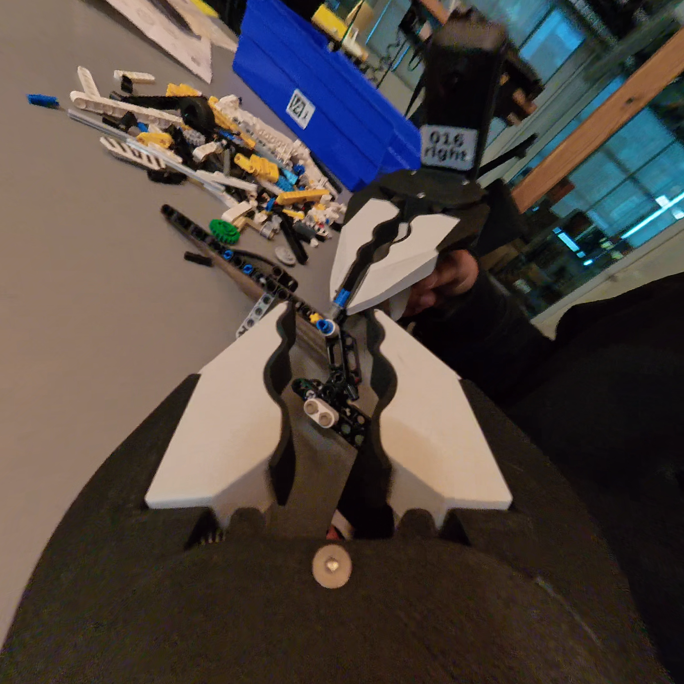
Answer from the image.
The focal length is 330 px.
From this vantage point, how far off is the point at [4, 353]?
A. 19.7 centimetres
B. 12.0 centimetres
B. 12.0 centimetres

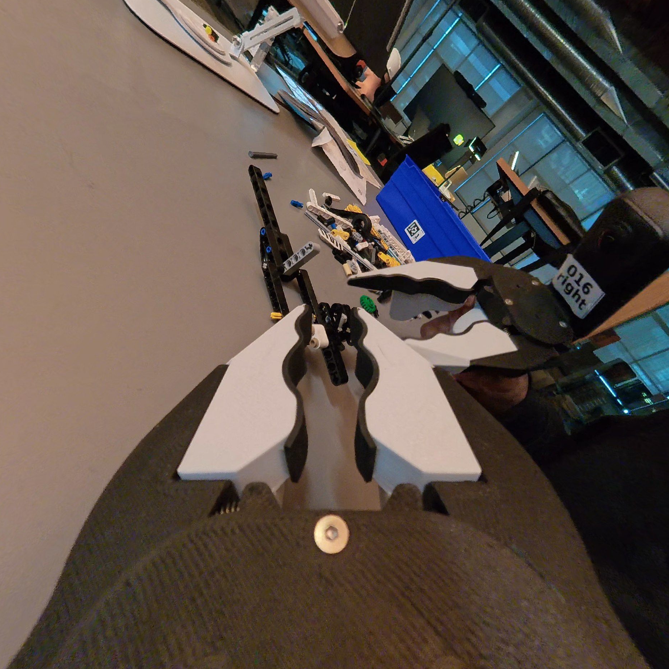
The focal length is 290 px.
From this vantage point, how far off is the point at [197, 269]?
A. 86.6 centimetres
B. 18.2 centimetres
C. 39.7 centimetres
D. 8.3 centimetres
B. 18.2 centimetres

